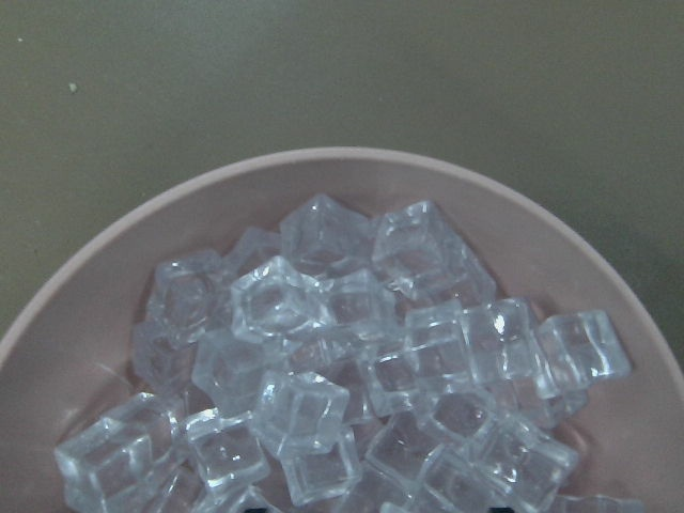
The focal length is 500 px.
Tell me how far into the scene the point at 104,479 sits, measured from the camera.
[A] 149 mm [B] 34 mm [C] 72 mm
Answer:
[A]
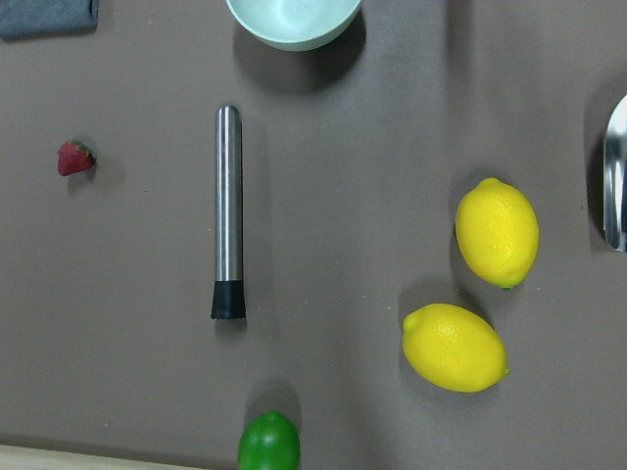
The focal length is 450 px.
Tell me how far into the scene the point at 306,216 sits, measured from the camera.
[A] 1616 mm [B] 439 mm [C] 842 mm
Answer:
[B]
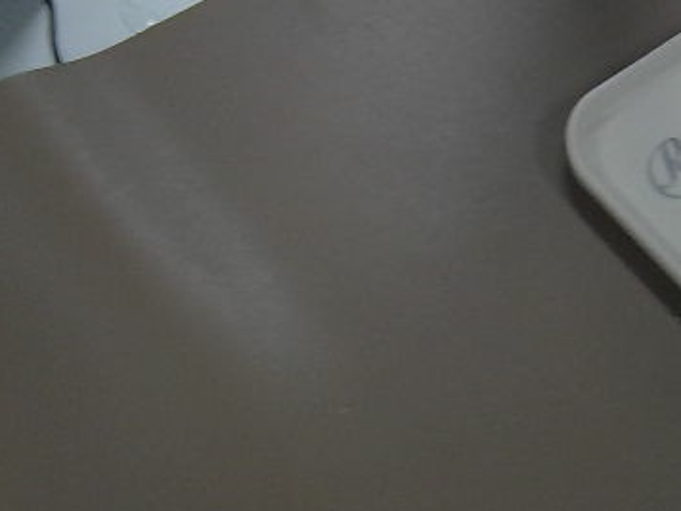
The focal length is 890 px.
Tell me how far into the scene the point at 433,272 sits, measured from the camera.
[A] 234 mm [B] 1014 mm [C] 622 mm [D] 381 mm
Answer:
[D]
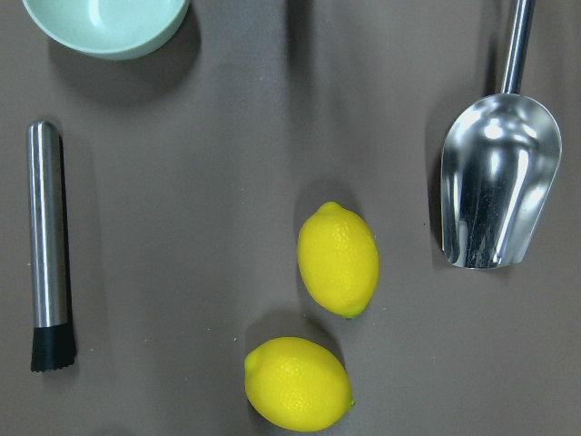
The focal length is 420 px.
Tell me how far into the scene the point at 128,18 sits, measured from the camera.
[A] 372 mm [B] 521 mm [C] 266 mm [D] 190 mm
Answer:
[A]
